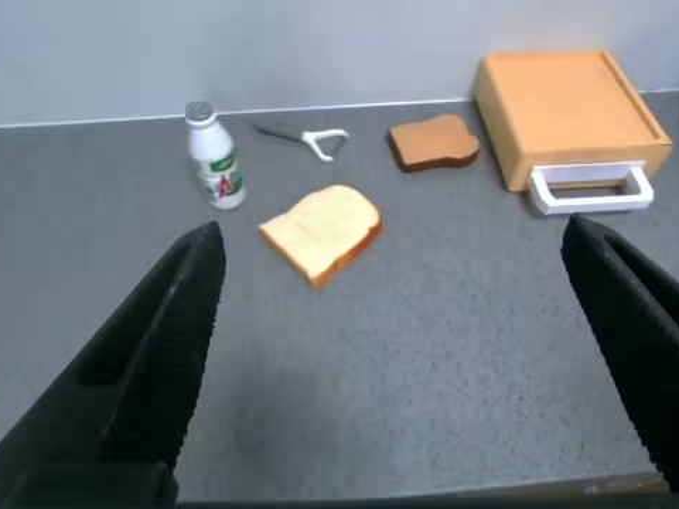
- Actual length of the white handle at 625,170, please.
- 15.3 centimetres
